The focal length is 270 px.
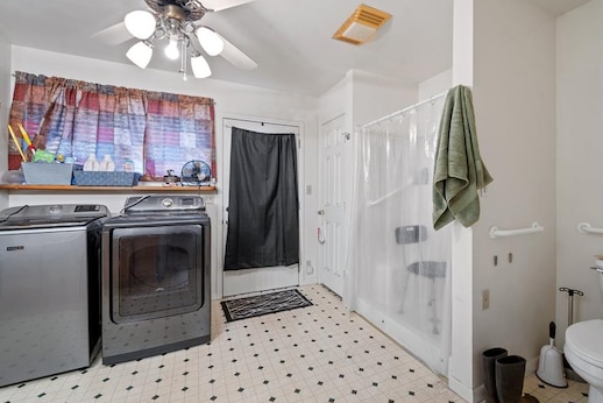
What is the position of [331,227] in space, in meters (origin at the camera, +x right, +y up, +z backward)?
(0.39, -0.32, -3.25)

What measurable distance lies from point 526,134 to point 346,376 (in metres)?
2.00

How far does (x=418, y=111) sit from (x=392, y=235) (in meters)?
1.01

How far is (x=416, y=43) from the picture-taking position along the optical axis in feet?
7.08

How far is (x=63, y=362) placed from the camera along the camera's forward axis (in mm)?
1906

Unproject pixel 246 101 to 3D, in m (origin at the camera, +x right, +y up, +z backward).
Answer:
(-0.63, 1.18, -3.19)

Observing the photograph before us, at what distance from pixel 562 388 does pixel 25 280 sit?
341 cm

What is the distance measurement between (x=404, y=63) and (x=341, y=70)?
2.02ft

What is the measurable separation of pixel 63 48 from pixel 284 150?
2188 mm

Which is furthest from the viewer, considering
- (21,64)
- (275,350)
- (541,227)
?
(21,64)

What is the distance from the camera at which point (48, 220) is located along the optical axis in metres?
2.03

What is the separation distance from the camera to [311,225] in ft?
11.4

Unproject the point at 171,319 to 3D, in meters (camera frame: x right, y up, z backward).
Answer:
(-0.97, -0.89, -2.13)

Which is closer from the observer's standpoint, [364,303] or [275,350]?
[275,350]

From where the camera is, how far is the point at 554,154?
179 cm

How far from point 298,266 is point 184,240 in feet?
5.33

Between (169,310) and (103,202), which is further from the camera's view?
(103,202)

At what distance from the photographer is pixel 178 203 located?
8.34 ft

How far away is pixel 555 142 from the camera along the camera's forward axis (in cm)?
179

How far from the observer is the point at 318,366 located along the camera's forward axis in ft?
6.17

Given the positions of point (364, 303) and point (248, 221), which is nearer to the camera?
point (364, 303)

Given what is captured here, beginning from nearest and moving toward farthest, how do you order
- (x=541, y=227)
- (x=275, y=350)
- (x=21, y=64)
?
1. (x=541, y=227)
2. (x=275, y=350)
3. (x=21, y=64)

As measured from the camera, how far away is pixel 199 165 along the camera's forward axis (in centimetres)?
290
